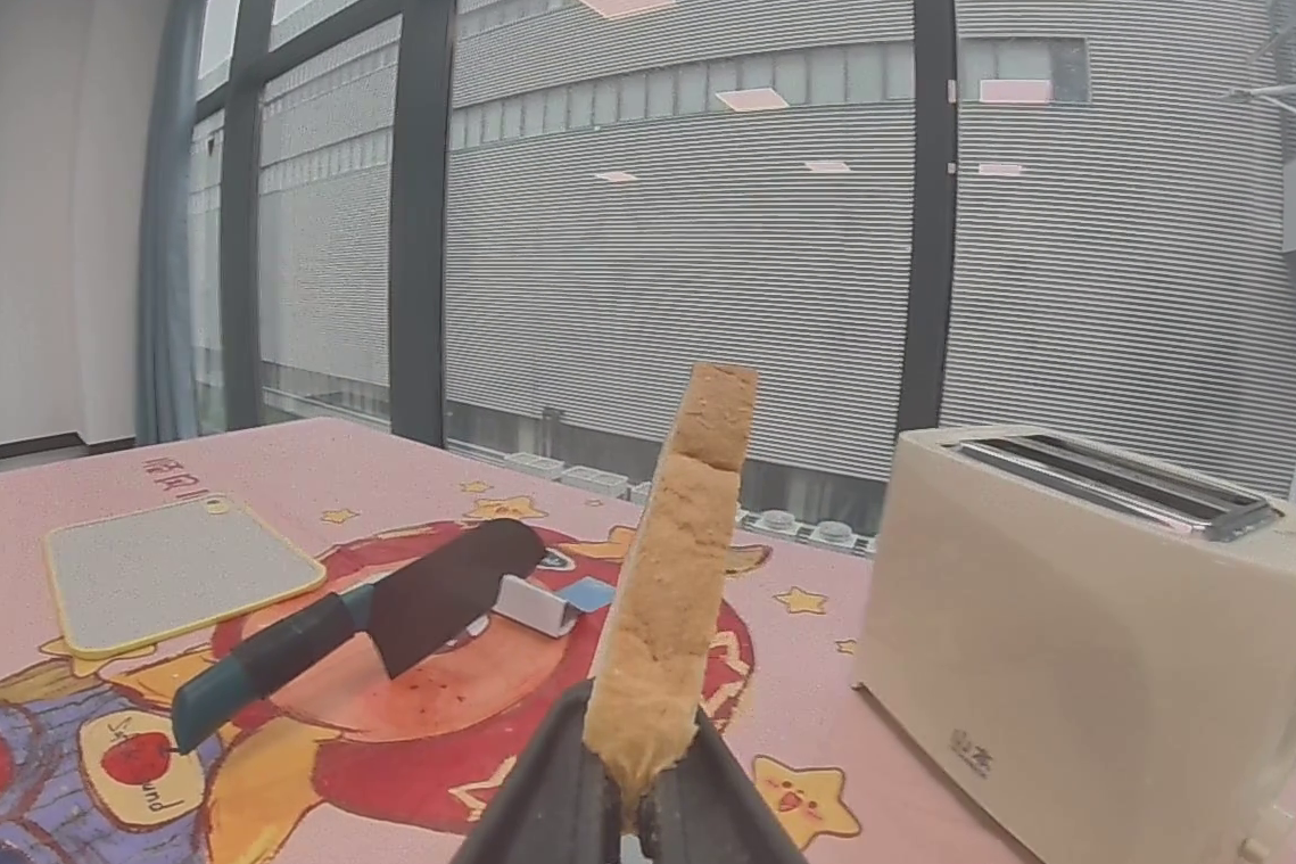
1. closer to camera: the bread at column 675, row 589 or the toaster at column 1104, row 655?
The bread.
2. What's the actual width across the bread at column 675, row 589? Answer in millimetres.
Roughly 16 mm.
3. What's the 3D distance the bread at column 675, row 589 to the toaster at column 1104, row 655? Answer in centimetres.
Roughly 20.4 cm.
